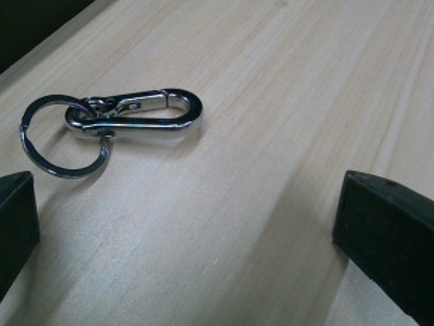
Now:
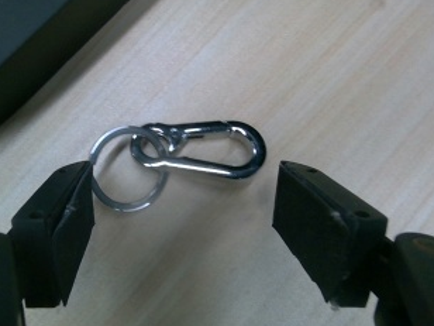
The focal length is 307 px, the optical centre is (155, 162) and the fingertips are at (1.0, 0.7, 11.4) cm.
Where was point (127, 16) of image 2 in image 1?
[68, 29]
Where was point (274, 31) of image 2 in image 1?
[197, 28]
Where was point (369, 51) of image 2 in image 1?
[285, 33]
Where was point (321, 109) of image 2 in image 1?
[255, 76]
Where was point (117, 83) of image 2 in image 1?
[59, 77]
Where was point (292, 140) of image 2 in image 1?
[234, 103]
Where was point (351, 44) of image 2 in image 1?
[268, 30]
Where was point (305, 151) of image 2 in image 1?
[248, 111]
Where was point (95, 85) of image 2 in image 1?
[37, 80]
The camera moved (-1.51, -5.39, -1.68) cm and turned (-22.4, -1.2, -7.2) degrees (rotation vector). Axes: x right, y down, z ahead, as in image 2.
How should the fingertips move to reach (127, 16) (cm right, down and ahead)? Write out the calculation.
Match in image 1: (68, 29)
Lens distortion: small
Corrected for the turn = (68, 29) rotated by (22.4, 1.2, 7.2) degrees = (80, -167)
Parallax in y = -167 - 16 = -183 px
Pixels from centre = -167 - 162 = -329 px
Depth = (focal length * move down - pixels from centre * move ahead) / parallax = (307 * (-5.39) - (-329) * (-1.68)) / (-183) = (-1654.73 - 552.72) / (-183) = -2207.45 / (-183) = 12.1 cm
Right of the camera = (x - centre x) * depth / focal length = (127 - 155) * 12.1 / 307 = -1.1 cm
Down from the camera = (y - centre y) * depth / focal length = (16 - 162) * 12.1 / 307 = -5.8 cm
From the fingertips = (right, down, depth) - fingertips = (-1.1, -5.8, 12.1) - (1.0, 0.7, 11.4) = (-2.1, -6.5, 0.7) cm
Between the fingers? no
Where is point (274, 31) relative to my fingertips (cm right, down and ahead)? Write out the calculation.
Match in image 1: (197, 28)
Lens distortion: small
Corrected for the turn = (197, 28) rotated by (22.4, 1.2, 7.2) degrees = (249, -146)
Parallax in y = -146 - 31 = -177 px
Pixels from centre = -146 - 162 = -308 px
Depth = (focal length * move down - pixels from centre * move ahead) / parallax = (307 * (-5.39) - (-308) * (-1.68)) / (-177) = (-1654.73 - 517.44) / (-177) = -2172.17 / (-177) = 12.3 cm
Right of the camera = (x - centre x) * depth / focal length = (274 - 155) * 12.3 / 307 = 4.8 cm
Down from the camera = (y - centre y) * depth / focal length = (31 - 162) * 12.3 / 307 = -5.2 cm
From the fingertips = (right, down, depth) - fingertips = (4.8, -5.2, 12.3) - (1.0, 0.7, 11.4) = (3.8, -5.9, 0.9) cm
Between the fingers? no
